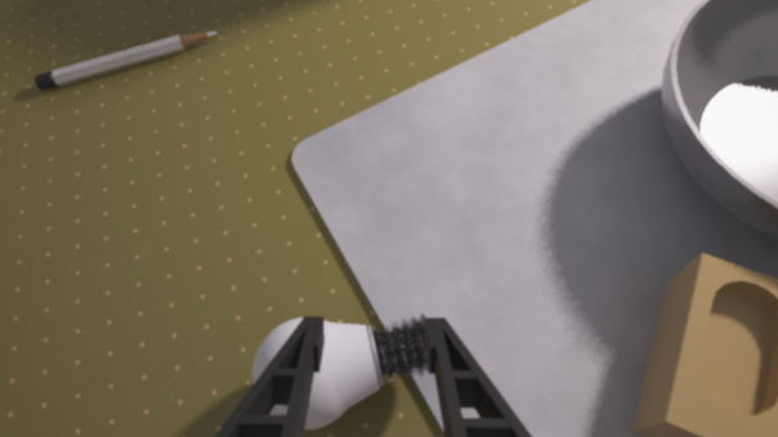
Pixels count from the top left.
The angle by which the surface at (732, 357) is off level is 0°.
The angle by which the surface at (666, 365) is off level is 90°.
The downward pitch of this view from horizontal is 63°.
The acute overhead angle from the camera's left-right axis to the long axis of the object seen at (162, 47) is 18°.
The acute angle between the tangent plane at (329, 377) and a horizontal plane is 38°.
